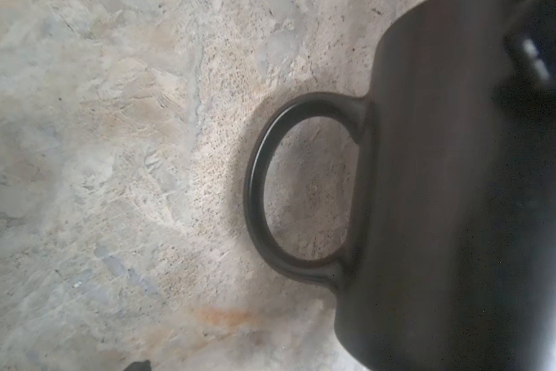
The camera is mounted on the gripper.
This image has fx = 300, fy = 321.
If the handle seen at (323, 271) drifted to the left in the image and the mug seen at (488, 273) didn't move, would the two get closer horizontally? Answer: no
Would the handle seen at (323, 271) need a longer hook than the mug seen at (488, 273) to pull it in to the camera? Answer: yes
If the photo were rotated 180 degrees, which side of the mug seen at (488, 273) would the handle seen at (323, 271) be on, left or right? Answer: right
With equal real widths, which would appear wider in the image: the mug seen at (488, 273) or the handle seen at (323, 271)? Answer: the mug
